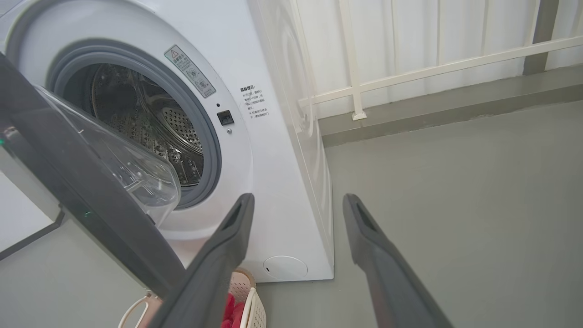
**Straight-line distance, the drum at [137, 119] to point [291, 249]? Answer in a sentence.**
The distance is about 568 millimeters.

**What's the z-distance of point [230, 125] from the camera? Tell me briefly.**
351 millimeters from the camera.

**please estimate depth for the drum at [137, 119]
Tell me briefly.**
Depth: 628 millimeters.

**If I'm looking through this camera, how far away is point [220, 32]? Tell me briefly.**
Roughly 268 millimeters.

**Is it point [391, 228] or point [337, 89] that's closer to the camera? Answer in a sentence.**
That's point [391, 228].

